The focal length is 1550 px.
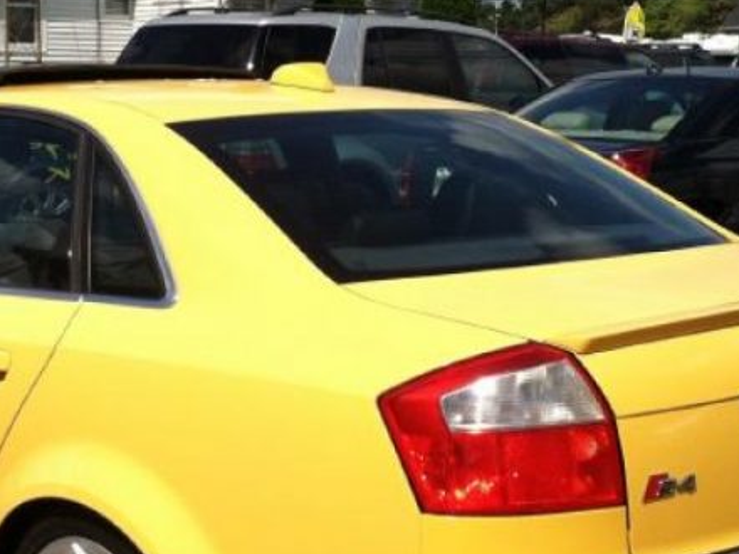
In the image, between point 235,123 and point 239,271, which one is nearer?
point 239,271

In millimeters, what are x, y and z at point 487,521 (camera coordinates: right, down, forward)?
(198, 410, 2609)

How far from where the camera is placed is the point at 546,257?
339cm

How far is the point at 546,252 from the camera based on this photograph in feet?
11.2

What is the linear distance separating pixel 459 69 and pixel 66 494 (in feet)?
30.6

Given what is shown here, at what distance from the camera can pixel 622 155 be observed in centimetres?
860

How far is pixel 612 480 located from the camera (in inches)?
106

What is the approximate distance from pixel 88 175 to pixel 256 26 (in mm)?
8223

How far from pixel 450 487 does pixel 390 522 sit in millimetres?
119

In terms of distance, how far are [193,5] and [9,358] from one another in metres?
27.2

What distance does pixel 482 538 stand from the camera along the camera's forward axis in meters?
2.60

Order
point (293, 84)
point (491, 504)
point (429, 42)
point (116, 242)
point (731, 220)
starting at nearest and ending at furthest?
point (491, 504)
point (116, 242)
point (293, 84)
point (731, 220)
point (429, 42)

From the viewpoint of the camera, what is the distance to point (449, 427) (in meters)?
2.64

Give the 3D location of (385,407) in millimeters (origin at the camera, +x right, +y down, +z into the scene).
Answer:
(27, 223, 2659)

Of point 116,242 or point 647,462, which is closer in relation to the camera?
point 647,462

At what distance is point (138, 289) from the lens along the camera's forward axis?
10.5ft

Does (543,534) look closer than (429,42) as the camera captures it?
Yes

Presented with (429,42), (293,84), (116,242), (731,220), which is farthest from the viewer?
(429,42)

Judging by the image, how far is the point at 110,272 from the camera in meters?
3.30

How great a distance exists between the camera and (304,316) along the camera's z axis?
9.52ft

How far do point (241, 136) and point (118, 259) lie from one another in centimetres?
44

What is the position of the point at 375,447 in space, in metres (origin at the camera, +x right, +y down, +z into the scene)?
(0.01, 0.29, 2.65)

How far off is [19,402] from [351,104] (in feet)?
3.96
